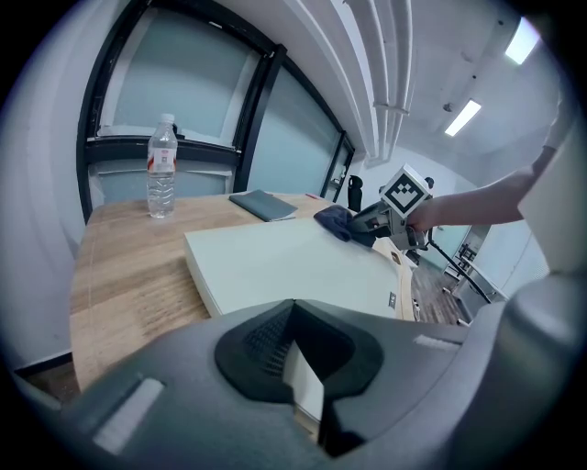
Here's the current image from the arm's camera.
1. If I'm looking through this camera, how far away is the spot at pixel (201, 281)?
Somewhere near 4.3 inches.
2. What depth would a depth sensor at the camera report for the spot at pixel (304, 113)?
Maybe 45.9 inches.
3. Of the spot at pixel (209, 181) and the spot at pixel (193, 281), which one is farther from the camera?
The farther one is the spot at pixel (209, 181).
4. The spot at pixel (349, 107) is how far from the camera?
I'd say 47.1 inches.
